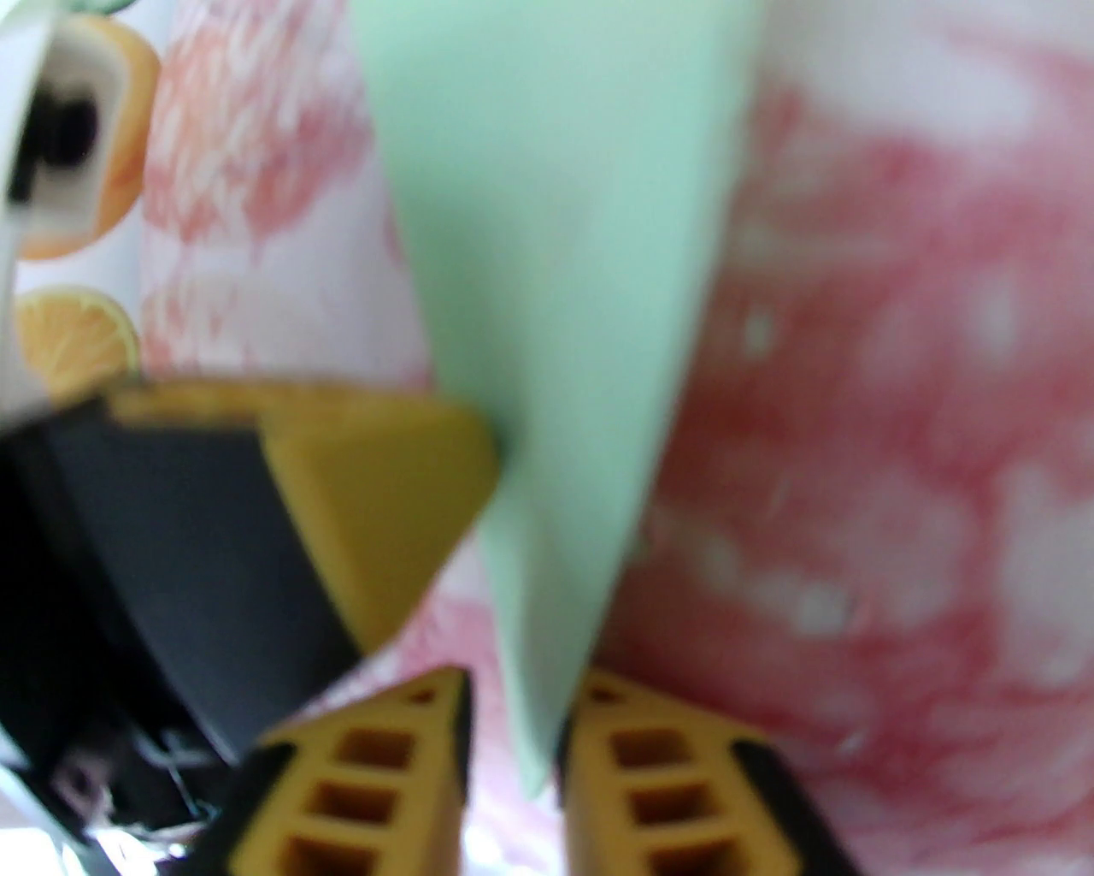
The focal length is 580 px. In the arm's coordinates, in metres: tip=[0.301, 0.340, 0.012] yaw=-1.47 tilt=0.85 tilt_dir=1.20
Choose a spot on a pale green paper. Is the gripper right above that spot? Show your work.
Pale green paper: at (560, 144)
Where the gripper would land: (571, 675)
Error right in the image ≈ 0.000 m
Error up in the image ≈ 0.091 m
Image right, in the arm's axes = (cos(yaw), sin(yaw)) = (cos(-1.47), sin(-1.47)) = (0.101, -0.995)
Image up, in the arm's axes = (-sin(yaw), cos(yaw)) = (0.995, 0.101)
Move = error right * image right + error up * image up = 0.000 * (0.101, -0.995) + 0.091 * (0.995, 0.101) = (0.091, 0.009) m
Target = tip + move = (0.301, 0.340) + (0.091, 0.009) = (0.392, 0.349) m
Distance to move = sqrt(0.091^2 + 0.009^2) = 0.091 m
Lined up (within 0.02 m)? 0.091 >= 0.02, so no
